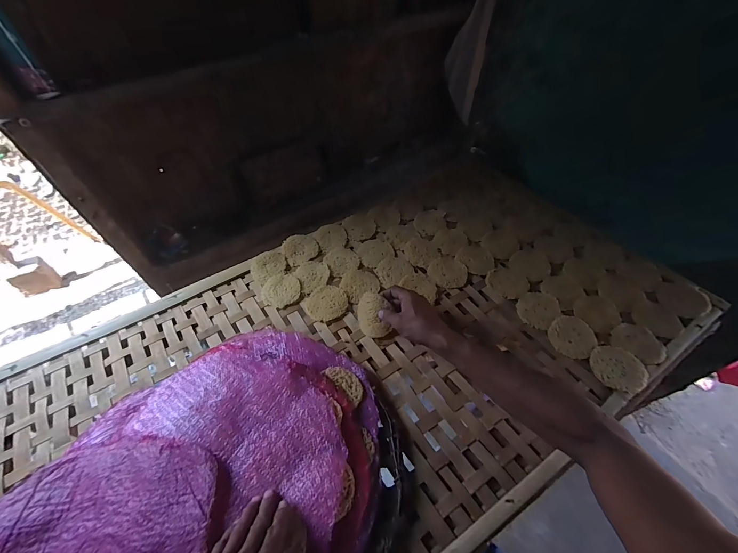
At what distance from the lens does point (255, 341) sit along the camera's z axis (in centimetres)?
56.6

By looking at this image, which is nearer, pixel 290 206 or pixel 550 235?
pixel 550 235

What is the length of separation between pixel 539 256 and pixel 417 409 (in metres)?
0.414

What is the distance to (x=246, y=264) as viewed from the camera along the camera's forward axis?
68.8cm

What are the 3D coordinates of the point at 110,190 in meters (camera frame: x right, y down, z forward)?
(-0.577, -0.192, 0.728)

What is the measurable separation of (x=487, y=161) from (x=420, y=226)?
0.288m

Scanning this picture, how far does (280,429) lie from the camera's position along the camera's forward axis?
1.514ft

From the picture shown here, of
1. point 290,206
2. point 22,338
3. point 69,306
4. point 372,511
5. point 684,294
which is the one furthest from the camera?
point 69,306

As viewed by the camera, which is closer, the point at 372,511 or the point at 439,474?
the point at 372,511

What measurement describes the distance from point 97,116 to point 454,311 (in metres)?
0.816

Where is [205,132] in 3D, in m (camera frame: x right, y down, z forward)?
(-0.395, -0.347, 0.788)

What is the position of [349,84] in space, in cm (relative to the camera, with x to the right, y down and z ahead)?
(-5.5, -53.8, 91.5)

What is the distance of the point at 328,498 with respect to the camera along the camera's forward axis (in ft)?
1.311

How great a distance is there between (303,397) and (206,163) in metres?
0.653

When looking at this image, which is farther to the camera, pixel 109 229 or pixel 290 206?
pixel 290 206

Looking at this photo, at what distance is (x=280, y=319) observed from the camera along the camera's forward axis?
2.024 feet

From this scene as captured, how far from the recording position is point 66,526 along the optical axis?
1.375ft

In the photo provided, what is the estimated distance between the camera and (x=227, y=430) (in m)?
0.460

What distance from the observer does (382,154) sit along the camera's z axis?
3.569 feet

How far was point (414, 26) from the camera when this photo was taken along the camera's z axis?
89.0 cm

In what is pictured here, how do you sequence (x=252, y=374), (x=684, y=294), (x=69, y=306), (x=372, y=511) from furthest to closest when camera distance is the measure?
(x=69, y=306) > (x=684, y=294) > (x=252, y=374) > (x=372, y=511)

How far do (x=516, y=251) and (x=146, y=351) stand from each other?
748 millimetres

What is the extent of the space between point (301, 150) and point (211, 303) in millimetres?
518
